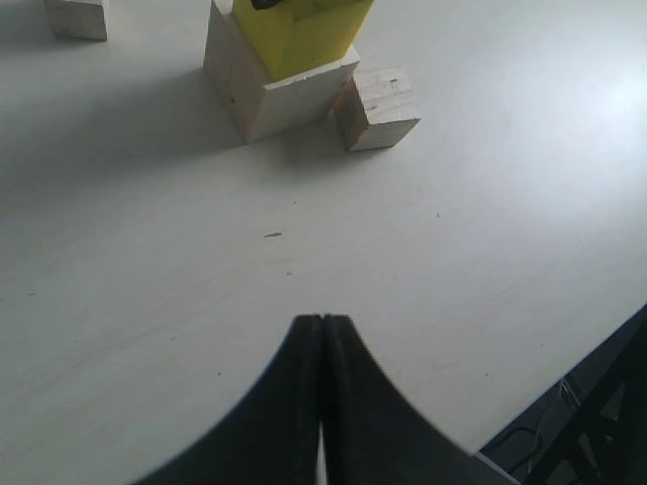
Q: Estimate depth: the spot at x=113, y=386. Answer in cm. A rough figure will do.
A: ~32 centimeters
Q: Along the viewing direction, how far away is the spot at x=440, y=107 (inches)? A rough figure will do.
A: ~19 inches
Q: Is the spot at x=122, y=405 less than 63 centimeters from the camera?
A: Yes
